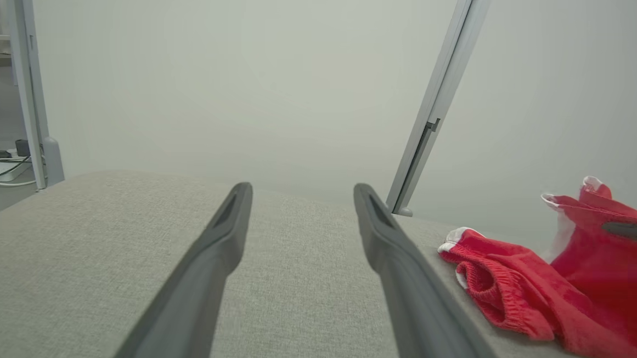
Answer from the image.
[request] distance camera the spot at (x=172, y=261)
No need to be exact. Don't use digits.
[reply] ten inches
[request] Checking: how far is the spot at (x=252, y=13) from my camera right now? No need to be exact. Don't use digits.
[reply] twenty-three inches
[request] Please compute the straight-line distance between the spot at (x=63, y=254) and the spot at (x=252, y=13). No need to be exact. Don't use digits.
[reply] twenty-three inches
